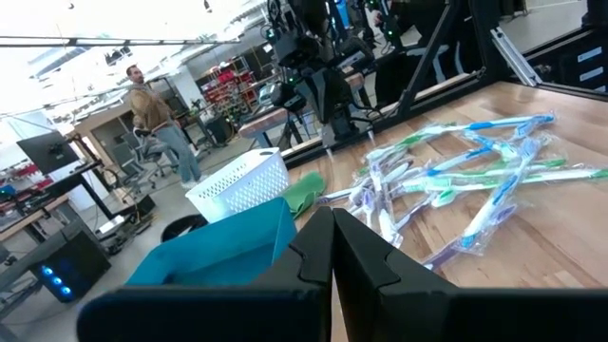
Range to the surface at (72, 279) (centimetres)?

Close to 308.8 cm.

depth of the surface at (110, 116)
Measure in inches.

I'd say 189.0 in.

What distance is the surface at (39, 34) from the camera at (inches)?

159.4 in from the camera.

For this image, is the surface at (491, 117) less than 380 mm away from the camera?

No.

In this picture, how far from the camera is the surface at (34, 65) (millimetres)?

The surface at (34, 65) sits about 4372 mm away.

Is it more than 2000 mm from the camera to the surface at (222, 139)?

Yes.

